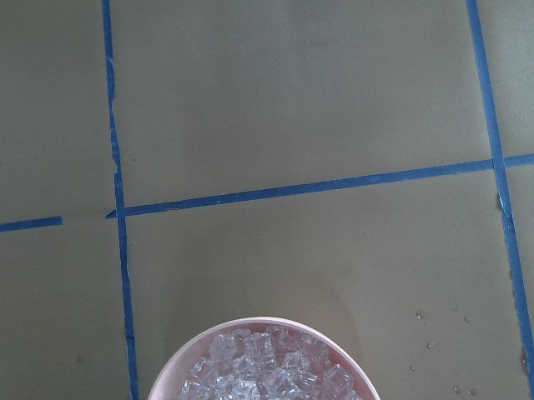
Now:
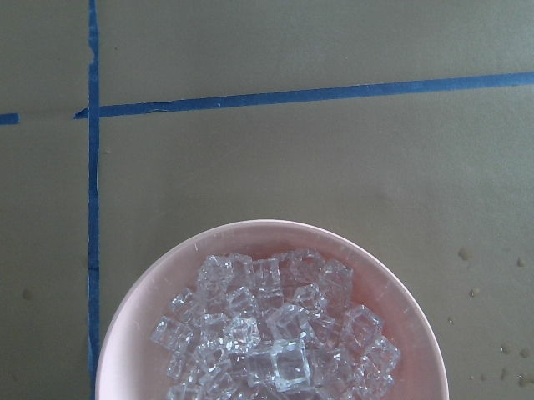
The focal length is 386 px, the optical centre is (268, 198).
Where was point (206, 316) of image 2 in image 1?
[218, 378]
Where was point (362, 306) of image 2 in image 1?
[337, 365]
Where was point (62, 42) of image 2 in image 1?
[92, 157]
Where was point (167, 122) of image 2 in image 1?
[178, 218]
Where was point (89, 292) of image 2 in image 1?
[128, 356]
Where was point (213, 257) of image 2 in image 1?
[220, 335]
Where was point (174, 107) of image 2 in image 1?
[183, 206]
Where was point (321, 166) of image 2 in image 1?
[302, 248]
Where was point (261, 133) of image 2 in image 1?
[253, 223]
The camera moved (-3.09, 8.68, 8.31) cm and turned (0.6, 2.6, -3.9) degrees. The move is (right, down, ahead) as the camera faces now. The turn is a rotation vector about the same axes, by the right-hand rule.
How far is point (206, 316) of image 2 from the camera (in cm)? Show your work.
Match in image 1: (218, 378)
Lens distortion: small
With the camera's turn undone = (218, 378) rotated by (-0.6, -2.6, 3.9) degrees = (187, 380)
Disparity in y = 380 − 316 = 64 px
Pixels from centre = 380 − 198 = 182 px
Depth = (focal length × move down − pixels from centre × move ahead) ÷ disparity = (386 × 8.68 − 182 × 8.31) ÷ 64 = (3350.48 − 1512.42) ÷ 64 = 1838.06 ÷ 64 = 28.7 cm
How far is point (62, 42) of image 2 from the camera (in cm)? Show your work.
Match in image 1: (92, 157)
Lens distortion: small
With the camera's turn undone = (92, 157) rotated by (-0.6, -2.6, 3.9) degrees = (74, 148)
Disparity in y = 148 − 42 = 106 px
Pixels from centre = 148 − 198 = -50 px
Depth = (focal length × move down − pixels from centre × move ahead) ÷ disparity = (386 × 8.68 − (-50) × 8.31) ÷ 106 = (3350.48 − (-415.5)) ÷ 106 = 3765.98 ÷ 106 = 35.5 cm
